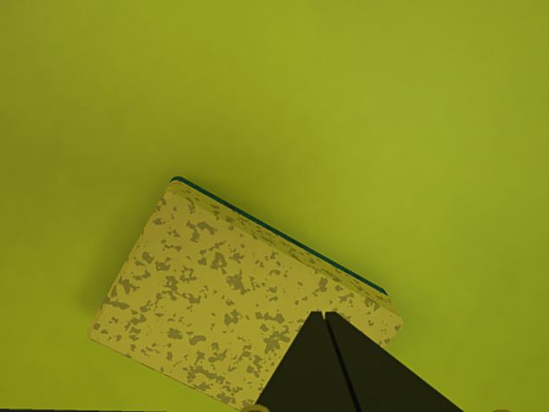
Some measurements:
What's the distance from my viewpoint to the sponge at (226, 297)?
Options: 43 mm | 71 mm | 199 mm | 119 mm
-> 199 mm
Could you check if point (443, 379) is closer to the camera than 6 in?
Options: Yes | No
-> No
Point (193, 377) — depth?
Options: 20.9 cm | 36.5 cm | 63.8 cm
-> 20.9 cm
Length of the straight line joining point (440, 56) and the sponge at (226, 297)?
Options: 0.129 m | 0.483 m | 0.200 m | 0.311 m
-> 0.129 m
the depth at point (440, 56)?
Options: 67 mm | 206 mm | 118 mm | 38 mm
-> 206 mm
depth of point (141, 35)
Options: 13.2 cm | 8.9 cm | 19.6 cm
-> 19.6 cm
